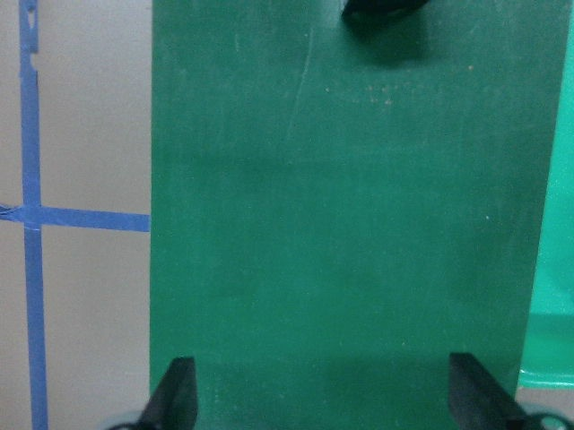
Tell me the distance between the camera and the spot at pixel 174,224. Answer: 16.1 centimetres.
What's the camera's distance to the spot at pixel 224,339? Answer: 16.7 centimetres.
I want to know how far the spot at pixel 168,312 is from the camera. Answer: 16.6 centimetres.
